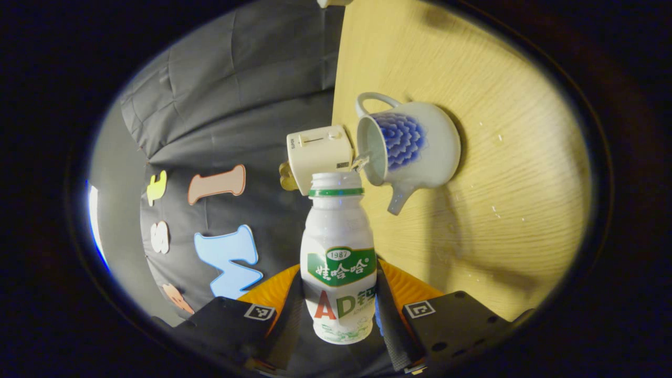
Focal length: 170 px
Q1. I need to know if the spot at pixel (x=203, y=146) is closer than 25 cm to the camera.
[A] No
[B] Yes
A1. [A] No

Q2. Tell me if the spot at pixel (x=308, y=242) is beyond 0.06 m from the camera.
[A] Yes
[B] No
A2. [A] Yes

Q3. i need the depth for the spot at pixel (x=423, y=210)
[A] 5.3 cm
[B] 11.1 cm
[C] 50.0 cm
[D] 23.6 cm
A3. [D] 23.6 cm

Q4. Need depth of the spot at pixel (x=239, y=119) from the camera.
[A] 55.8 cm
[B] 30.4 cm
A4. [A] 55.8 cm

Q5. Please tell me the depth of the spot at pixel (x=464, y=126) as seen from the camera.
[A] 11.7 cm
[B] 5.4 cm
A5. [A] 11.7 cm

